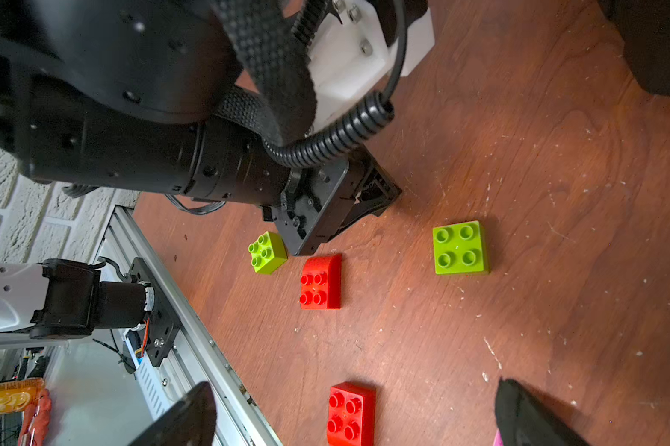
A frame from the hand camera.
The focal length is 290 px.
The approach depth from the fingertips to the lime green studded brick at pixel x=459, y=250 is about 105mm.
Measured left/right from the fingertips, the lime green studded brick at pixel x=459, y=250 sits 66mm to the right.
